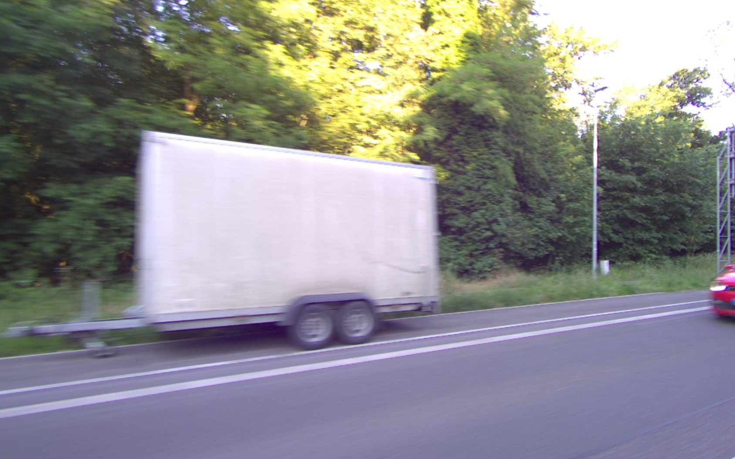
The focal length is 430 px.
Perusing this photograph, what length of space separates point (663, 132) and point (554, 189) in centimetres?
810

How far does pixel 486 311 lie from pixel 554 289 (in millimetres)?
4461

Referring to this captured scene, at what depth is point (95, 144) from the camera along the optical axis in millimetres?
10982

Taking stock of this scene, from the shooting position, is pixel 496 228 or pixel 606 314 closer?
pixel 606 314

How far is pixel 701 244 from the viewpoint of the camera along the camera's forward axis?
3108 centimetres

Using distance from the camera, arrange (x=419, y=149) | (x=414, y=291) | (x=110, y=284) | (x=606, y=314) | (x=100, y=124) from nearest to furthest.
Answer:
(x=414, y=291)
(x=606, y=314)
(x=100, y=124)
(x=110, y=284)
(x=419, y=149)

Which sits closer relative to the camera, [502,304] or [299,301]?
[299,301]

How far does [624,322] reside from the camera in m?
7.89

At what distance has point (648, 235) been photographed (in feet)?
77.2

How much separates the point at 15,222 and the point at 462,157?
14.9 meters

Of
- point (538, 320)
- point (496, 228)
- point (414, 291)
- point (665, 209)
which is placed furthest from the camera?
point (665, 209)

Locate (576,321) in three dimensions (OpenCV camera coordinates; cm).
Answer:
(392, 166, 799)

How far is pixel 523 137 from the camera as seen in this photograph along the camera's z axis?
62.6ft

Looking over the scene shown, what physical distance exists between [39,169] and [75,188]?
6.15 ft

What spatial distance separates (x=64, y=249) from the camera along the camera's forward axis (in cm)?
1068

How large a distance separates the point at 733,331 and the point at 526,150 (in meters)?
13.7

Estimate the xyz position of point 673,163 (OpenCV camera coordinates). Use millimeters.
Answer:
(15630, -3245, 21797)

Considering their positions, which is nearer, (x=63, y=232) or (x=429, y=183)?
(x=429, y=183)

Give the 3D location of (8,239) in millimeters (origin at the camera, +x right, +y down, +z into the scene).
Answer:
(-9101, 247, 10881)

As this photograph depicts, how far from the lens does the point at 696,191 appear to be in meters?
23.9

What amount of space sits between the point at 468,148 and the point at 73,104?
13.0 m

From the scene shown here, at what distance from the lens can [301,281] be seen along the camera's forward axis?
6.27 metres

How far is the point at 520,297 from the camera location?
37.6ft
